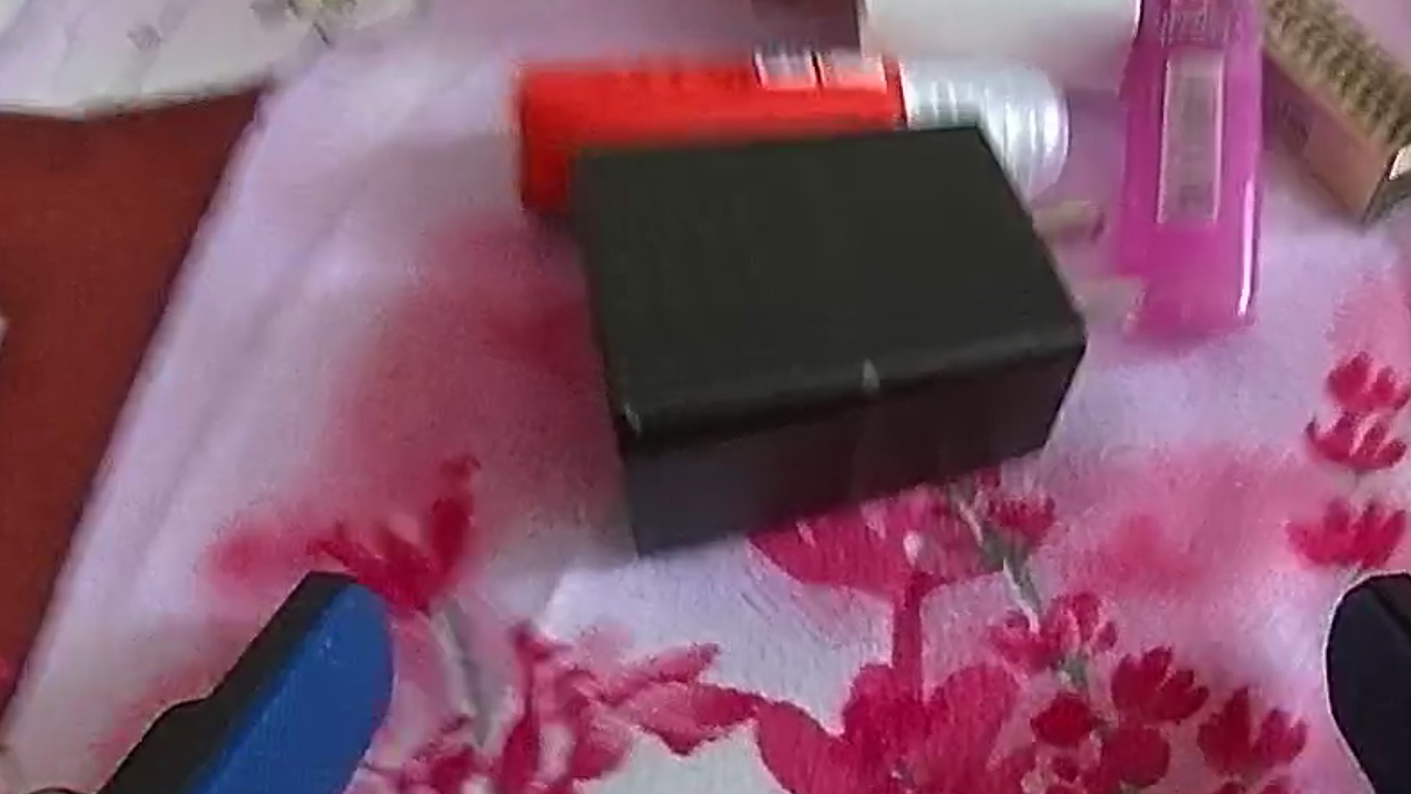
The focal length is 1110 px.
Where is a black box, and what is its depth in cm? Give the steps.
Position in the image: (824, 324)
Edges: (602, 357), (1056, 269)
Span in the image = √((1056 - 602)² + (357 - 269)²) = 462 px
Actual span ≈ 5.0 cm
Distance from the camera = focal length · actual span / span in the image = 1110 · 5.0 / 462 = 12.0 cm
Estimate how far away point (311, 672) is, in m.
0.088
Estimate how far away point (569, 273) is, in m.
0.147
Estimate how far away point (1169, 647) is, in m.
0.114
